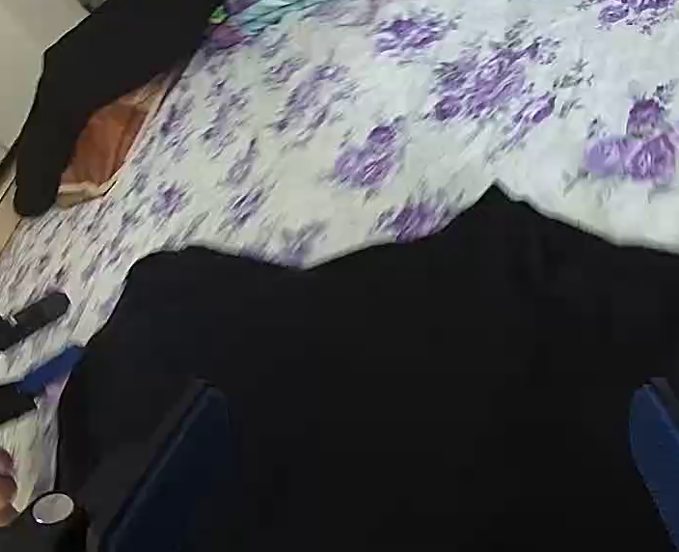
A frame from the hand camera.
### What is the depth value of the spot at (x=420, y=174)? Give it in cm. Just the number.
30.0

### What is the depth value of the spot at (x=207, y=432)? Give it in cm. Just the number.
10.2

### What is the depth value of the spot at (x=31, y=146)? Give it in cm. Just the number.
91.3

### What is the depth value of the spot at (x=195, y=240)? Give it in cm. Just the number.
44.8

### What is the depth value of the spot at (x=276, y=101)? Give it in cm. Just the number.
47.7

